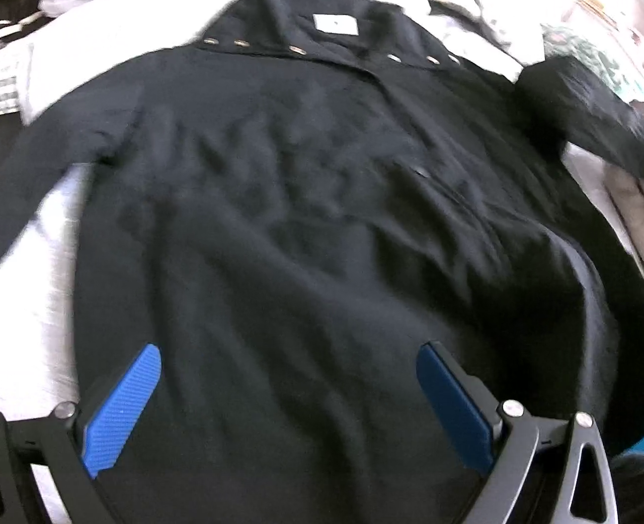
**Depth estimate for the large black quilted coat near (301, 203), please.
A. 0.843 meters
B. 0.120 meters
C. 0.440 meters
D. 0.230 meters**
D.

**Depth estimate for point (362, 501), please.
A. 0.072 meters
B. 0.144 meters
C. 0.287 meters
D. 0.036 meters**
B.

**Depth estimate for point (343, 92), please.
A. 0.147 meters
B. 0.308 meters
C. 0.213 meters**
B.

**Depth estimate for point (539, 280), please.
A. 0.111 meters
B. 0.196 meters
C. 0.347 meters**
B.

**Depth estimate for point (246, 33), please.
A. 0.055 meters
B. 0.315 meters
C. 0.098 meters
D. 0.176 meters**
B.

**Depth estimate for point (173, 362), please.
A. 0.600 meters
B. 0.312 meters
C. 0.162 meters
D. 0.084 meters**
C.

